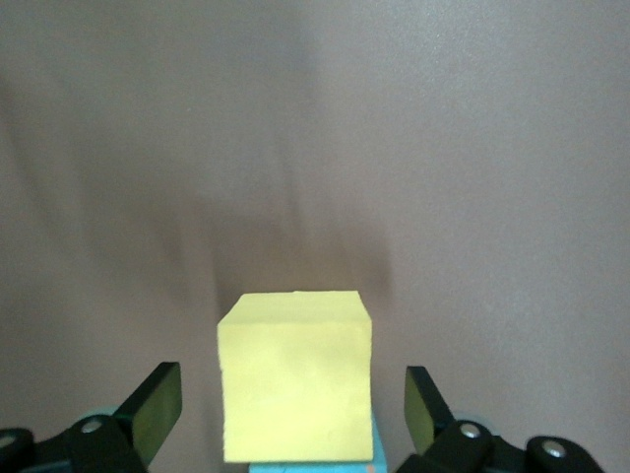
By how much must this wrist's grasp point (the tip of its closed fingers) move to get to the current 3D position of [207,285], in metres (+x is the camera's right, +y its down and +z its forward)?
(-0.054, -0.036, 0.057)

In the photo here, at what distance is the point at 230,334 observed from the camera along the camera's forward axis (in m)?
0.15

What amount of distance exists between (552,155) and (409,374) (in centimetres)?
13.7

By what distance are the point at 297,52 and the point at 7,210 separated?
0.20m

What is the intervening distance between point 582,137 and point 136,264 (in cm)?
25.3

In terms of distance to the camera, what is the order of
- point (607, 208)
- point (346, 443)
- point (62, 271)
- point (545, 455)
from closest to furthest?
point (545, 455) → point (346, 443) → point (607, 208) → point (62, 271)

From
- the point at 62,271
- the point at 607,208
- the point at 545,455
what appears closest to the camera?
the point at 545,455

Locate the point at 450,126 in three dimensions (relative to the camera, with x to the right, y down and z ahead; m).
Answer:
(0.069, -0.060, 0.199)

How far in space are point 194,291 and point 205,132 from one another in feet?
0.30

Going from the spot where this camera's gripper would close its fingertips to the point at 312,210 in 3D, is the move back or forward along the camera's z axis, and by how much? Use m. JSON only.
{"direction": "forward", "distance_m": 0.046}

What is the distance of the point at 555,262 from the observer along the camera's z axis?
0.20 meters

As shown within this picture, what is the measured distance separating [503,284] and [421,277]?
4.3cm

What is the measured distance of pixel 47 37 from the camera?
8.61 inches

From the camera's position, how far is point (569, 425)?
20.4 centimetres

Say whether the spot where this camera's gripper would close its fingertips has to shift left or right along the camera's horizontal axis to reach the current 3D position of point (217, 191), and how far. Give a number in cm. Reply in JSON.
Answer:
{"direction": "left", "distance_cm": 4.7}

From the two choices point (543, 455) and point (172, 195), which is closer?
point (543, 455)

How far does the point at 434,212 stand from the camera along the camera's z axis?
203mm

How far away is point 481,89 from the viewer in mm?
195

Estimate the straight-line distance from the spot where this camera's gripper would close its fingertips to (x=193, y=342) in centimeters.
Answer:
8.8

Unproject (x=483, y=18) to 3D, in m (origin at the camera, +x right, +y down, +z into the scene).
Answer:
(0.084, -0.113, 0.192)

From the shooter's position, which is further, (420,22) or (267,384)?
(420,22)

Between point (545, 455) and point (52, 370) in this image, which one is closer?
point (545, 455)

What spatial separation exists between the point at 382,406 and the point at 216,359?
100 millimetres

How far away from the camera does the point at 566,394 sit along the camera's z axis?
202mm

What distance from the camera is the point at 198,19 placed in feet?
0.68

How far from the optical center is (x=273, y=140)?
210 mm

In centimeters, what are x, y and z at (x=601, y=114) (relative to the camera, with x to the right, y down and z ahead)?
(14.2, -6.3, 19.0)
